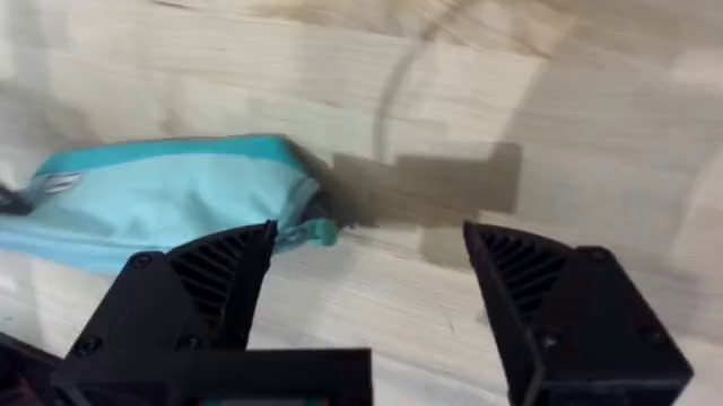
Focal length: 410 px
Q: Nearer to camera: the bag at <170, 197>, or the spot at <525, 38>?
[1] the spot at <525, 38>
[2] the bag at <170, 197>
A: 1
Q: Say the depth of the spot at <172, 146>.
[1] 0.285m
[2] 0.143m
A: 1
Q: Estimate the real-world distance between the bag at <170, 197> and the spot at <172, 146>.
[1] 0.074m
[2] 0.108m
[3] 0.051m
[4] 0.158m
A: 3
Q: Of the two, the spot at <458, 85> and the spot at <242, 102>, which one is farther back?
[1] the spot at <458, 85>
[2] the spot at <242, 102>
A: 2
Q: Compute the depth of the spot at <486, 80> in camera coordinates.
[1] 0.431m
[2] 0.230m
[3] 0.123m
A: 2
Q: What's the distance from my viewpoint to the spot at <626, 35>?
[1] 0.203m
[2] 0.117m
A: 1
Q: Estimate depth: the spot at <163, 64>.
[1] 0.083m
[2] 0.155m
[3] 0.291m
A: 3
